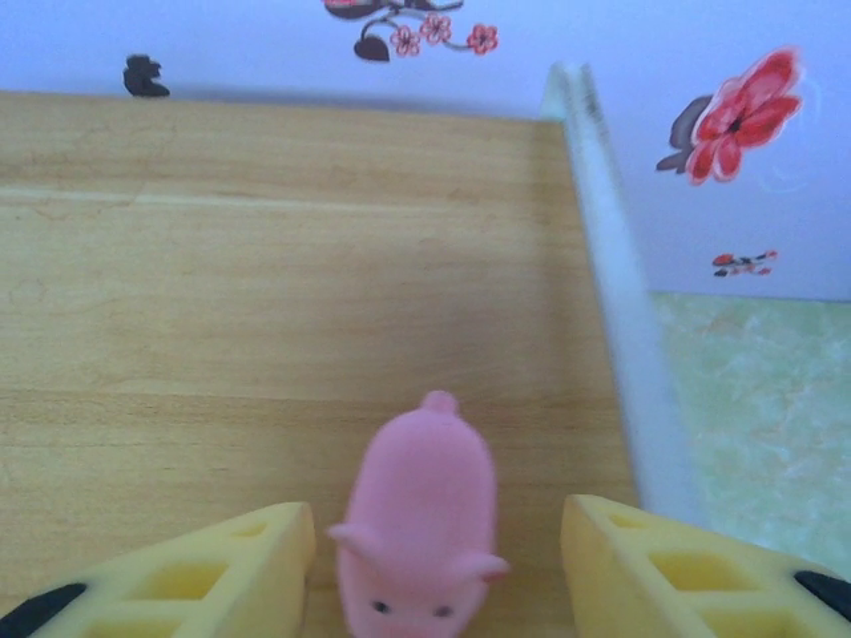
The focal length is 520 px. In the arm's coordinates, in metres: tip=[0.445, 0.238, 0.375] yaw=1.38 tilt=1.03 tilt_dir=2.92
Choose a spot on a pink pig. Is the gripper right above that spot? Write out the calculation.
Pink pig: pixel (420, 512)
Spot straight below the gripper: (438, 525)
Offset right in the image: about -0.003 m
Offset up in the image: about 0.003 m
Image right, in the arm's axes = (cos(yaw), sin(yaw)) = (cos(1.38), sin(1.38)) = (0.190, 0.982)
Image up, in the arm's axes = (-sin(yaw), cos(yaw)) = (-0.982, 0.190)
Move = offset right * image right + offset up * image up = -0.003 * (0.190, 0.982) + 0.003 * (-0.982, 0.190) = (-0.004, -0.002) m
Target = tip + move = (0.445, 0.238) + (-0.004, -0.002) = (0.441, 0.236) m
Length of the move = sqrt((-0.004)^2 + (-0.002)^2) = 0.004 m
Lined up (within 0.02 m)? 0.004 < 0.02, so yes
